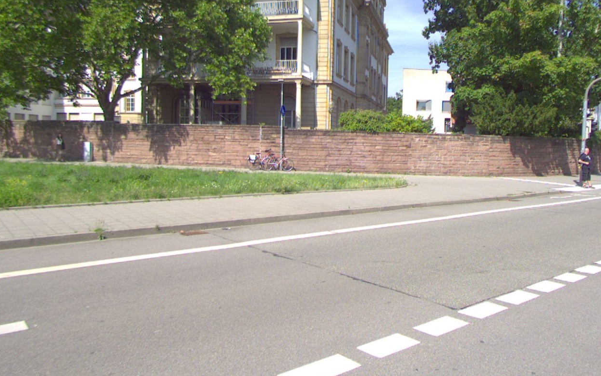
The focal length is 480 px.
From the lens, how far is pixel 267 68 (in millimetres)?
36185

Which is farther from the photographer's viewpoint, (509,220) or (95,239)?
(509,220)

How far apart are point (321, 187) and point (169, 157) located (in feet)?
46.6

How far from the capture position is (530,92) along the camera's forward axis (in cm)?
2678

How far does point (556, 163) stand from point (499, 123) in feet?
19.2

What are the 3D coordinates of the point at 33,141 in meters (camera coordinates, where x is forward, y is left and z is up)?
(30.18, 16.65, 2.83)

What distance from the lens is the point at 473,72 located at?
2942 centimetres

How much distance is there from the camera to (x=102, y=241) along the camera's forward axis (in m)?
7.98

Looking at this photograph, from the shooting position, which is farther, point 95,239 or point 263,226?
point 263,226

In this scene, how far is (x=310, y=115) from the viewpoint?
124 ft

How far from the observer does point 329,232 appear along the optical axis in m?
9.06

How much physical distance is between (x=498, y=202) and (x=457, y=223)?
5126mm

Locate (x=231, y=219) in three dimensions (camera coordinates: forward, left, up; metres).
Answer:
(9.80, 1.39, -0.60)

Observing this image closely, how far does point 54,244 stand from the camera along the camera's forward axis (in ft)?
25.3

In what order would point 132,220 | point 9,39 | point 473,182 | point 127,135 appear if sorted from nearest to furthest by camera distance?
point 132,220, point 473,182, point 9,39, point 127,135

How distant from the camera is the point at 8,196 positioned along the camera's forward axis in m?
10.1

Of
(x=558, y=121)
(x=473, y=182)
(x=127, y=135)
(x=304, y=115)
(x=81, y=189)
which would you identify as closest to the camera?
(x=81, y=189)

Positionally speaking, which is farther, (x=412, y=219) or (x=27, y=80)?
(x=27, y=80)

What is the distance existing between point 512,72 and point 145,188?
76.5 ft

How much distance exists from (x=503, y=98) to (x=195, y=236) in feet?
77.0

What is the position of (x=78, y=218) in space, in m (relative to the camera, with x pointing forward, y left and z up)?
(9.31, 4.25, -0.54)

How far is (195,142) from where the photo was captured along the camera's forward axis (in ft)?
87.0

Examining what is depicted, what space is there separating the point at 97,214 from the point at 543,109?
24660mm
